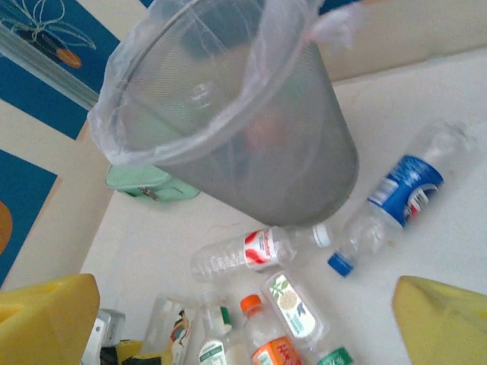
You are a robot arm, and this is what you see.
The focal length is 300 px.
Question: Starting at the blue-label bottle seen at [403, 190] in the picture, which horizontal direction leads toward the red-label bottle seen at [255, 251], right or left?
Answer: left

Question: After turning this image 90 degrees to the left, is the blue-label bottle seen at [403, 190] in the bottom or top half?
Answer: top

